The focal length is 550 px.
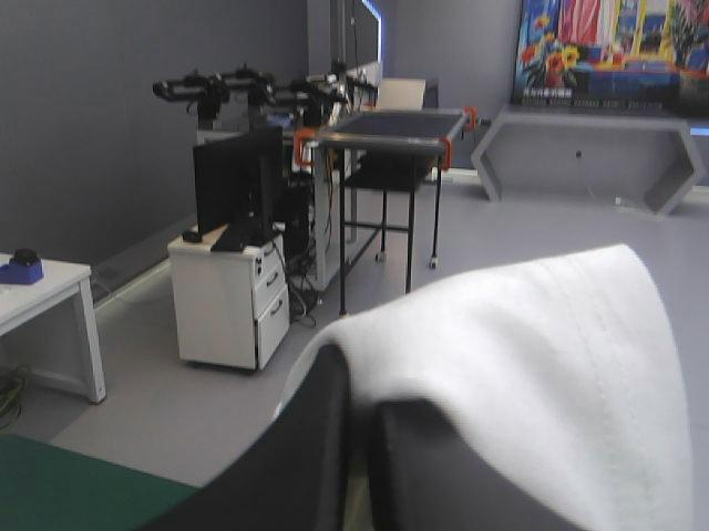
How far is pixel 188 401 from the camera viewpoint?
2461 millimetres

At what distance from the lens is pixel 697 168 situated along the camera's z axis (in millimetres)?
3891

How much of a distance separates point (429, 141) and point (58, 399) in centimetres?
204.8

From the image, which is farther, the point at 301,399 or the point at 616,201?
the point at 616,201

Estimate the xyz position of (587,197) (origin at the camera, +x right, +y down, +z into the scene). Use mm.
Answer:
(2037, -370, 4785)

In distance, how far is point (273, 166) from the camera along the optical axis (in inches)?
107.56

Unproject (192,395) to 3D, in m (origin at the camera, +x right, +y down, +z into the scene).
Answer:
(-0.730, 0.707, 2.496)

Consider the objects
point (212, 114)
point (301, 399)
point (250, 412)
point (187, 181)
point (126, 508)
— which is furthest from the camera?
point (187, 181)

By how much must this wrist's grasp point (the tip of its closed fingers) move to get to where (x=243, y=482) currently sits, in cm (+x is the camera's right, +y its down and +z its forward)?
(-1.5, -0.2, -5.4)

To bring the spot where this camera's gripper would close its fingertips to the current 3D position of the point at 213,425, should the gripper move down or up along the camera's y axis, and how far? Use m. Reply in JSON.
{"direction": "down", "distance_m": 0.744}

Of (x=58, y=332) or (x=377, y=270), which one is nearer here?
(x=58, y=332)

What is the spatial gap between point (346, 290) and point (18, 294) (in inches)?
72.03

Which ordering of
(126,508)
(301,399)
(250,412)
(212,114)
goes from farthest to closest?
(212,114)
(250,412)
(126,508)
(301,399)

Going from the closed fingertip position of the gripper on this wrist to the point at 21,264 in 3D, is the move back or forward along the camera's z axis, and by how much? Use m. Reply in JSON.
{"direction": "forward", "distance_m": 1.958}

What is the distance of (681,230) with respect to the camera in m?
4.082

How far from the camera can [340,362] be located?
106mm

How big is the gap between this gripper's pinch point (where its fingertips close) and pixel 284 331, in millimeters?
2868

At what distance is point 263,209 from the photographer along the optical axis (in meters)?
2.648

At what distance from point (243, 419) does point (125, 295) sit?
58.56 inches

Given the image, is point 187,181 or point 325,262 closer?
point 325,262

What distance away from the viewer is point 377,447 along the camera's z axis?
86mm

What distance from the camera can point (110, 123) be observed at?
10.433 feet

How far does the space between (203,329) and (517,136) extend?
3.256m

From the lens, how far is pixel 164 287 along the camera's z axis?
11.580 feet

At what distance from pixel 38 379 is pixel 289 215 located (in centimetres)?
145.7

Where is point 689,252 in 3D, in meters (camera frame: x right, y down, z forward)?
(2.260, 0.086, 3.713)

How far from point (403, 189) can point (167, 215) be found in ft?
6.100
